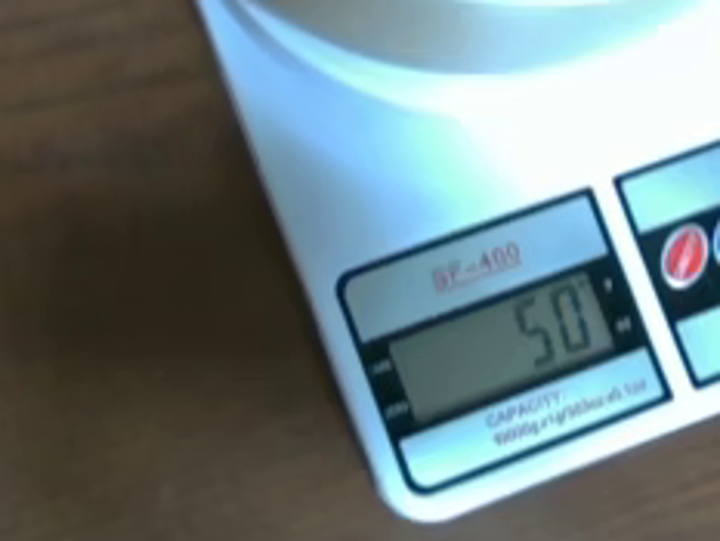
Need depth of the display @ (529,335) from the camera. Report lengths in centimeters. 24 centimeters.
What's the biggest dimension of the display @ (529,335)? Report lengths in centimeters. 5 centimeters.
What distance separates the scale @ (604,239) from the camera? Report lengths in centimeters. 24 centimeters.
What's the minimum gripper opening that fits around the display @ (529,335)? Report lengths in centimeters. 2 centimeters.
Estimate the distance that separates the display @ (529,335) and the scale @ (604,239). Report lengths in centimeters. 3 centimeters.
